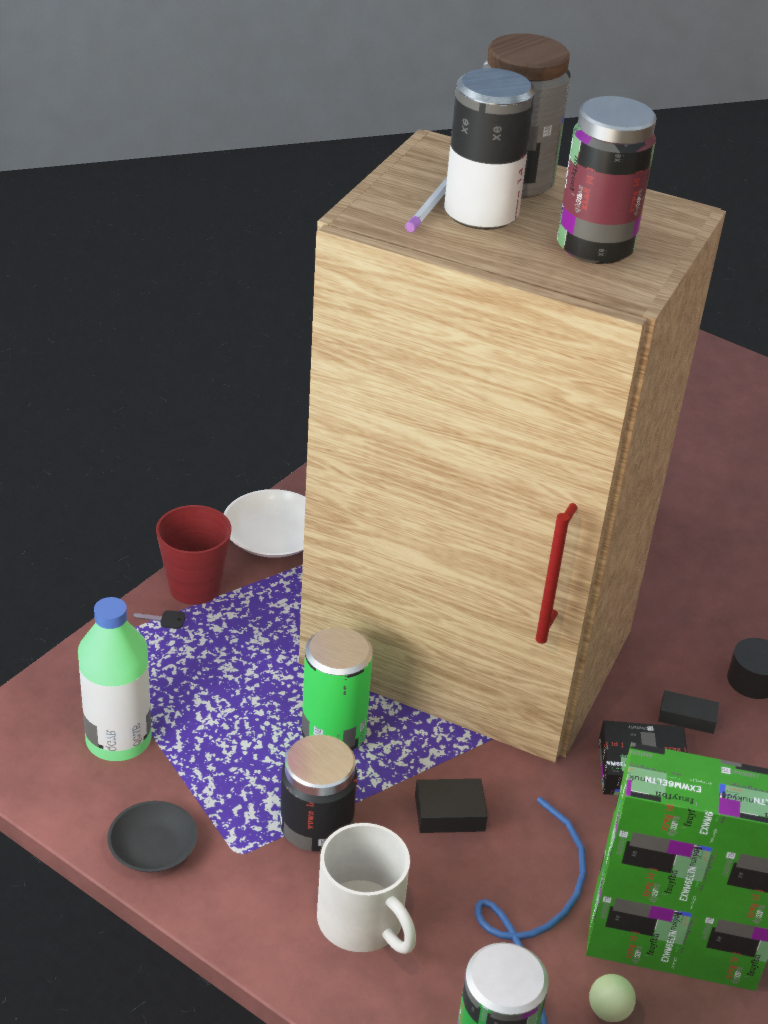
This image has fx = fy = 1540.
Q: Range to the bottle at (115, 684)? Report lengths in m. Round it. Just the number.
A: 1.5
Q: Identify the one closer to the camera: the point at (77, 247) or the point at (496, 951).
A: point at (496, 951)
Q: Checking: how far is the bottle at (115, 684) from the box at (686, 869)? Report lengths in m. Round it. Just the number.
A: 0.6
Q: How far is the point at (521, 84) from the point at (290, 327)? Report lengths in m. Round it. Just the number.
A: 2.2
